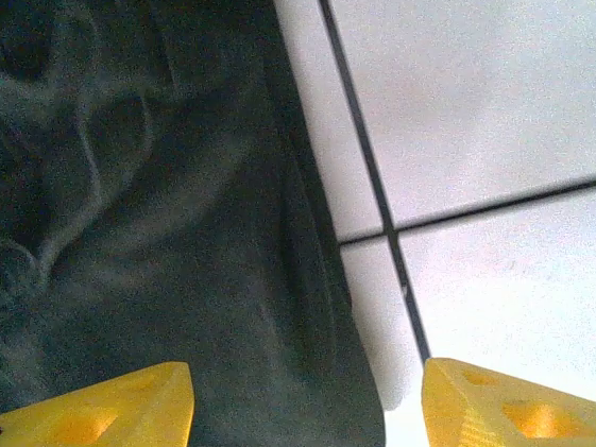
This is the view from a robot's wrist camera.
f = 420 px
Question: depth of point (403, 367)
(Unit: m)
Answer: 0.155 metres or so.

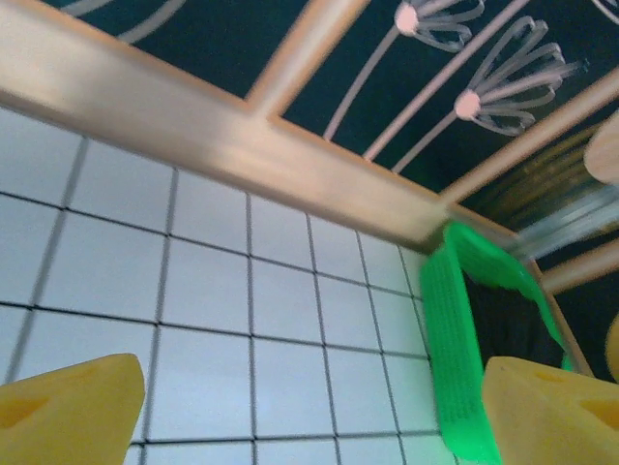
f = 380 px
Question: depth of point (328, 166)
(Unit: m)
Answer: 0.525 metres or so.

